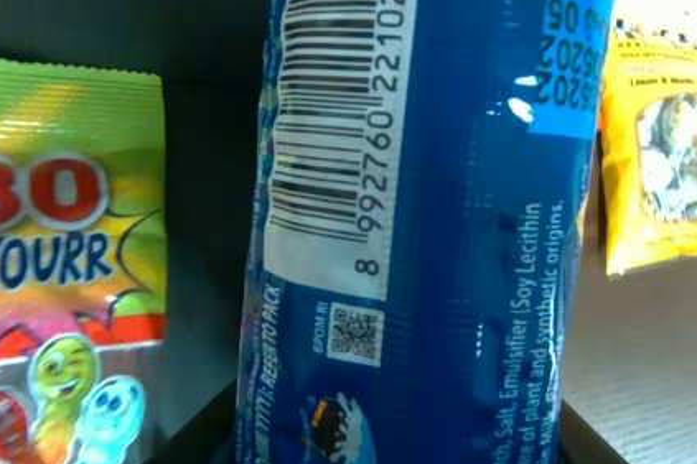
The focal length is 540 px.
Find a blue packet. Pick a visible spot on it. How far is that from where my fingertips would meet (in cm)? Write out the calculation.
Where the fingertips would meet: at (379, 403), depth ≈ 9.5 cm
Blue packet: at (437, 43), depth ≈ 5.2 cm
Ahead = object depth - fingertip depth = 5.2 - 9.5 = -4.3 cm
Right of the fingertips ≈ 0.6 cm
Down from the fingertips ≈ -5.0 cm
Distance = √(ahead² + right² + down²) = √((-4.3)² + 0.6² + (-5.0)²) = 6.6 cm
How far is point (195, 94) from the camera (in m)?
0.187
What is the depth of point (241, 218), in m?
0.196
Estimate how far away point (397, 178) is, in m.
0.054
